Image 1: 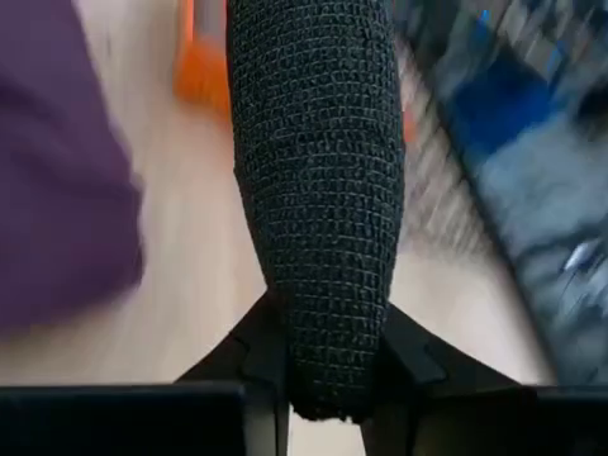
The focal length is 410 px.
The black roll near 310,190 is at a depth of 79 mm.
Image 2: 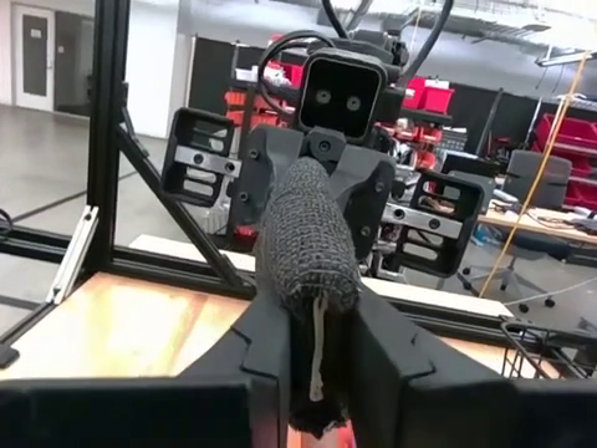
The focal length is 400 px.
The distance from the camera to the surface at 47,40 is 4424 mm.
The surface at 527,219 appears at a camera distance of 2332 mm.
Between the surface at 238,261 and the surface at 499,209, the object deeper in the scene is the surface at 499,209.
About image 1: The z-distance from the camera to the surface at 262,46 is 83 mm.
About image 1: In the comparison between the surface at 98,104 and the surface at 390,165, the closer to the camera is the surface at 390,165.
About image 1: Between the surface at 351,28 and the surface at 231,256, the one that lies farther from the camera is the surface at 231,256.
